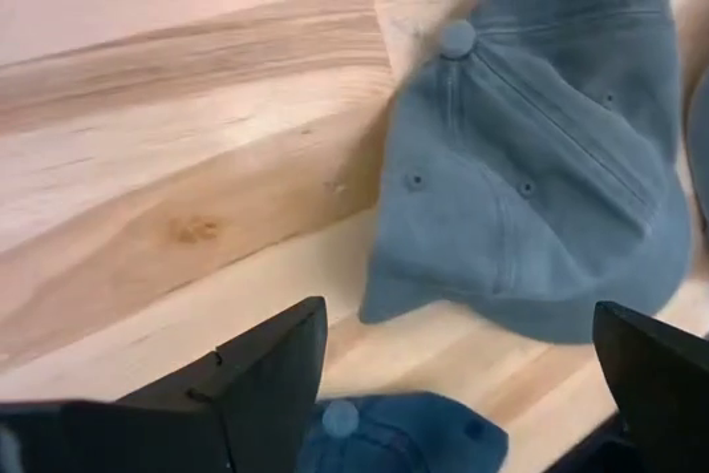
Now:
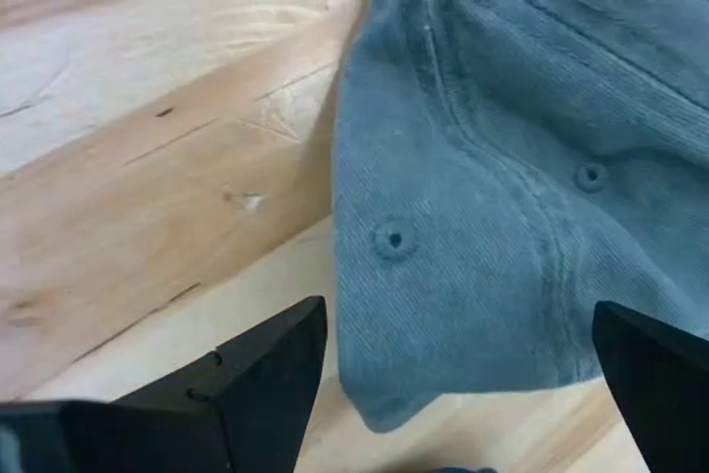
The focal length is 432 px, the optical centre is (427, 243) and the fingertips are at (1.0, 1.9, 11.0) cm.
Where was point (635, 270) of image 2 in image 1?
[551, 246]
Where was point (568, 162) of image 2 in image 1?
[515, 176]
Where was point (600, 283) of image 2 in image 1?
[532, 246]
